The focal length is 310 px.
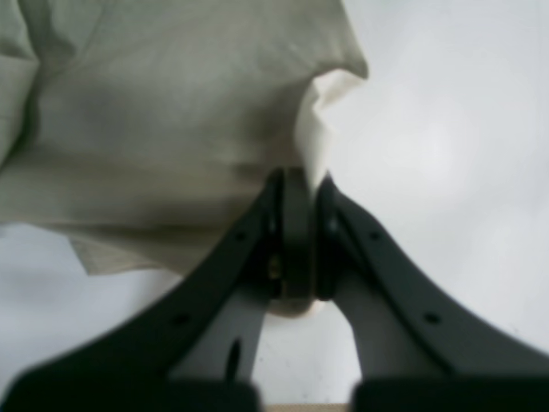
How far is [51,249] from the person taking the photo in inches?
6.45

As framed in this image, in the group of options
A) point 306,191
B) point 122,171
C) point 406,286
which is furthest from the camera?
point 122,171

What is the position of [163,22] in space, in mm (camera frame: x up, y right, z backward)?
(73, -44, -130)

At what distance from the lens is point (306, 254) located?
0.091m

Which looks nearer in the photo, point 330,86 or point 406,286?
point 406,286

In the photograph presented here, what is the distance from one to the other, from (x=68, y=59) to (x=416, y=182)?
15.3cm

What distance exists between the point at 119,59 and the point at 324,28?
0.082 metres

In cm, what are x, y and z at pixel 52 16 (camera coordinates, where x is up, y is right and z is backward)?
(7.4, -8.7, -13.2)

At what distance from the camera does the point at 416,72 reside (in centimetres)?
12.9

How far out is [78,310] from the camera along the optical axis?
0.561ft

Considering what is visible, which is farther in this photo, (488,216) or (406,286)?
(488,216)

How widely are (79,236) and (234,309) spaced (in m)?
0.106

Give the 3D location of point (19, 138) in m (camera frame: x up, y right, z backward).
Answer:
(0.027, -0.103, -0.138)

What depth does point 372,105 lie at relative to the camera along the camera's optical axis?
0.133 m

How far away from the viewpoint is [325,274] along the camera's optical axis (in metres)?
0.096

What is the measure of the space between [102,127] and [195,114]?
38 mm

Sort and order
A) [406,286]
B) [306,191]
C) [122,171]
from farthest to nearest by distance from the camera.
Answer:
1. [122,171]
2. [306,191]
3. [406,286]

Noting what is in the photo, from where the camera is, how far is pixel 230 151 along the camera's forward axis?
0.135 metres

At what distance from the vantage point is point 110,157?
0.452ft

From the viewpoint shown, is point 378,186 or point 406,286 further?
point 378,186

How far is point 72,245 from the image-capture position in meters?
0.158

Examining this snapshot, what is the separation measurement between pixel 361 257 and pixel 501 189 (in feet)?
0.341

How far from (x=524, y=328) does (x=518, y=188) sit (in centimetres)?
7.5
